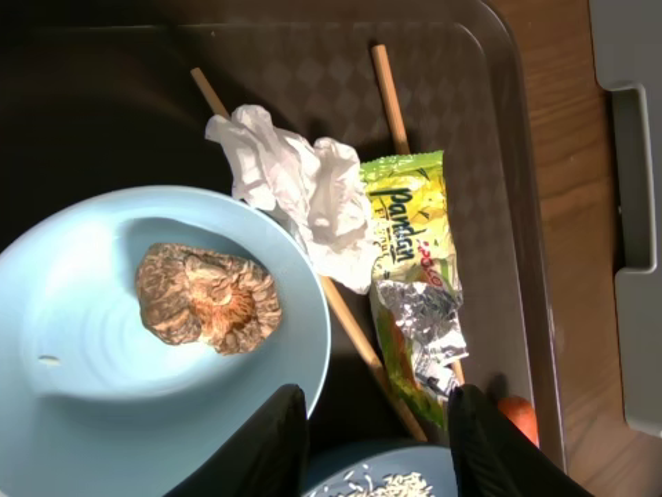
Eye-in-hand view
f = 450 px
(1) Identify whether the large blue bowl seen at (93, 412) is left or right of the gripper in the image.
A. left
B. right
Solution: A.
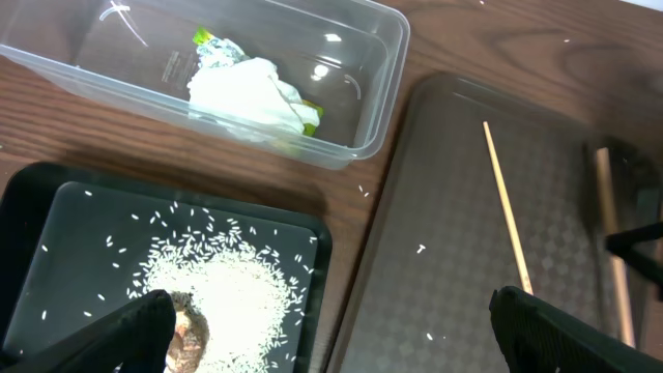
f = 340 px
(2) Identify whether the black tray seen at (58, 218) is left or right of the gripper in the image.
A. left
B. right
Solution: A.
